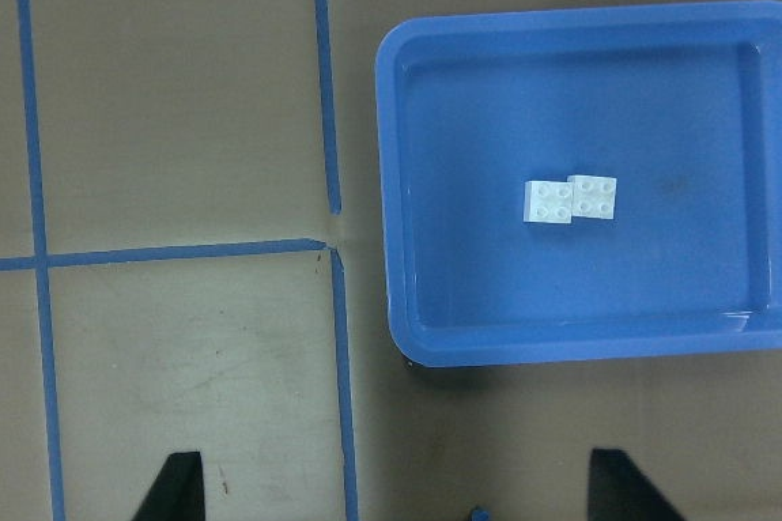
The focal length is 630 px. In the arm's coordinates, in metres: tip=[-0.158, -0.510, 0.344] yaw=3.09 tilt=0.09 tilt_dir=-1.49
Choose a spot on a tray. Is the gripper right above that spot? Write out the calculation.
Tray: at (392, 173)
Where the gripper would land: (371, 292)
Offset right in the image ≈ 0.016 m
Offset up in the image ≈ 0.095 m
Image right, in the arm's axes = (cos(yaw), sin(yaw)) = (cos(3.09), sin(3.09)) = (-0.999, 0.052)
Image up, in the arm's axes = (-sin(yaw), cos(yaw)) = (-0.052, -0.999)
Move = offset right · image right + offset up · image up = 0.016 · (-0.999, 0.052) + 0.095 · (-0.052, -0.999) = (-0.021, -0.094) m
New position = tip + move = (-0.158, -0.510) + (-0.021, -0.094) = (-0.179, -0.604) m
Distance to move = √((-0.021)² + (-0.094)²) = 0.096 m
Lined up (within 0.02 m)? 0.096 ≥ 0.02, so no
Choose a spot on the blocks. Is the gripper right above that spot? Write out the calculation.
Blocks: at (571, 200)
Where the gripper would land: (371, 292)
Offset right in the image ≈ 0.156 m
Offset up in the image ≈ 0.073 m
Image right, in the arm's axes = (cos(yaw), sin(yaw)) = (cos(3.09), sin(3.09)) = (-0.999, 0.052)
Image up, in the arm's axes = (-sin(yaw), cos(yaw)) = (-0.052, -0.999)
Move = offset right · image right + offset up · image up = 0.156 · (-0.999, 0.052) + 0.073 · (-0.052, -0.999) = (-0.160, -0.065) m
New position = tip + move = (-0.158, -0.510) + (-0.160, -0.065) = (-0.318, -0.575) m
Distance to move = √((-0.160)² + (-0.065)²) = 0.173 m
Lined up (within 0.02 m)? 0.173 ≥ 0.02, so no
